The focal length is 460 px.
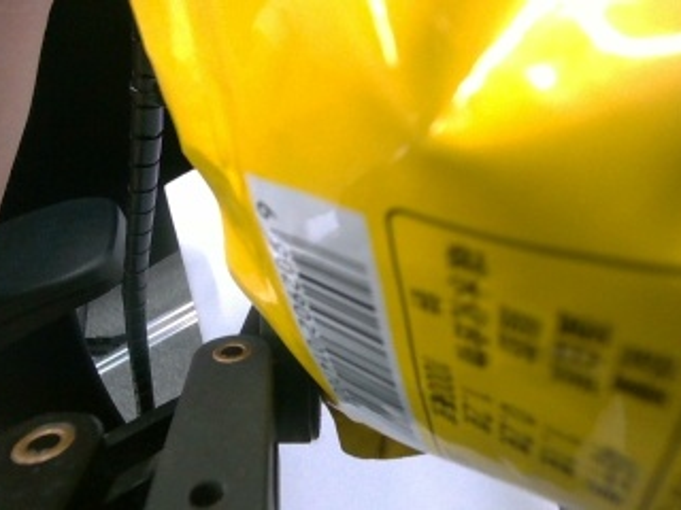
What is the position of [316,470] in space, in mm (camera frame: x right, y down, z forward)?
(-10, 88, 189)

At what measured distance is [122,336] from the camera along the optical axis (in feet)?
3.964

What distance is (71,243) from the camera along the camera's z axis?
0.247 metres

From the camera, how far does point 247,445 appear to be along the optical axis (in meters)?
0.066

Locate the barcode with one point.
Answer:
(330, 309)

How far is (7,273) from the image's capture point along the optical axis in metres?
0.236

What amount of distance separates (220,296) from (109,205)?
0.274 ft

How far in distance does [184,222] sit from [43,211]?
90 millimetres

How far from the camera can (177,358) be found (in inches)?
43.70

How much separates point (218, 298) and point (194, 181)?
137 mm

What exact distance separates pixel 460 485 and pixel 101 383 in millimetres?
260

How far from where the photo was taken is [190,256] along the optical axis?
0.313 meters

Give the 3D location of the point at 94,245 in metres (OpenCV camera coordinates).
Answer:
(-0.128, -0.005, 0.245)

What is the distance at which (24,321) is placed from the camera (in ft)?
0.751

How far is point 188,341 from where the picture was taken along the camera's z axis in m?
1.139
